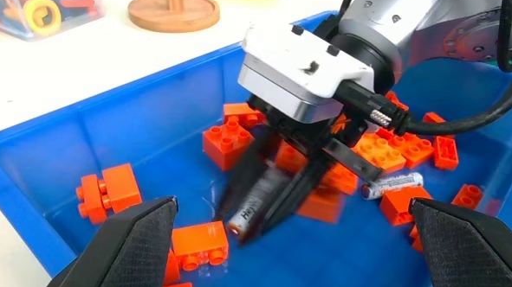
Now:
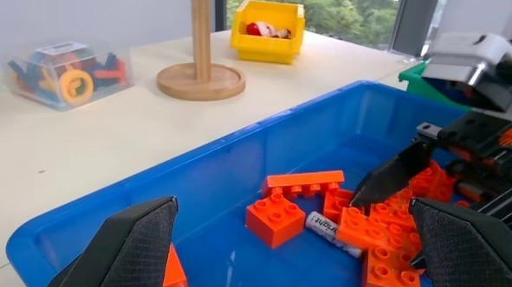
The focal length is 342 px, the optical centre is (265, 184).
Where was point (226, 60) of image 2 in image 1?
out of view
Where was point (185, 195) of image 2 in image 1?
[141, 120]
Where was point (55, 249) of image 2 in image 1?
[14, 164]
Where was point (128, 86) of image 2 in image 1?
[98, 16]
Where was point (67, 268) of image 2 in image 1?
on the gripper
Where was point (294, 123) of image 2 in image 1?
hidden
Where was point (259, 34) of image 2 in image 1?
out of view
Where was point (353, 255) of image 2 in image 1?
hidden
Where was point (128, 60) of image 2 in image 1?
out of view
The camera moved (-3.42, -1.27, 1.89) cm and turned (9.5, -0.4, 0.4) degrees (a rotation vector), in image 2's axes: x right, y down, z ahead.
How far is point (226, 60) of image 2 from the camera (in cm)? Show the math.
Same point in image 1: out of view, so can't triangulate
Estimated depth: about 58.2 cm
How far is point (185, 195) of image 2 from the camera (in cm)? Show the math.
Same point in image 1: (141, 120)
Lens distortion: small
Without the rotation = (141, 120) rotated by (-9.5, 0.4, -0.4) degrees = (145, 178)
Parallax in x = 145 - 185 = -40 px
Pixels from centre = 145 - 265 = -120 px
Depth = (focal length * move right - pixels from centre * move ahead) / parallax = (342 * (-3.42) - (-120) * 1.89) / (-40) = (-1169.64 - (-226.8)) / (-40) = -942.84 / (-40) = 23.6 cm
